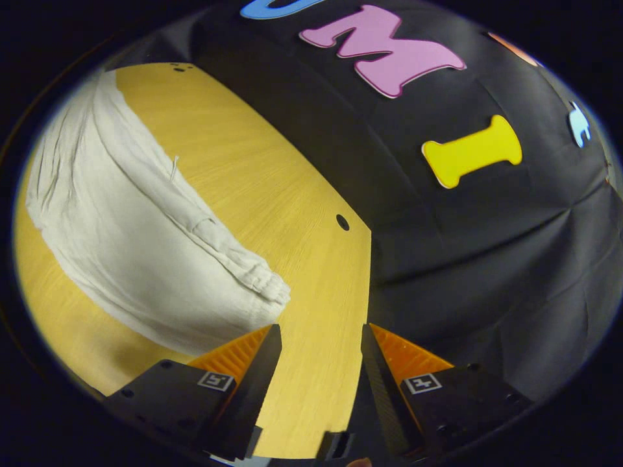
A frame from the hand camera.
With the surface at (211,331) as zero, what's the depth of the surface at (232,294)?
4.3 cm

Need depth of the gathered waist near (259,279) from the camera.
26.3 cm

how far away is the surface at (479,128) from the camera in this shot
32.1 cm

How far do you reckon the gathered waist near (259,279) is from the surface at (413,120)?
51.8 cm

Please tell me the depth of the surface at (239,340) as seen from the camera.
11.2 cm

Find the depth of the surface at (413,120).
39.5 cm

Depth of the surface at (411,168) from the viewer?
49.1 cm

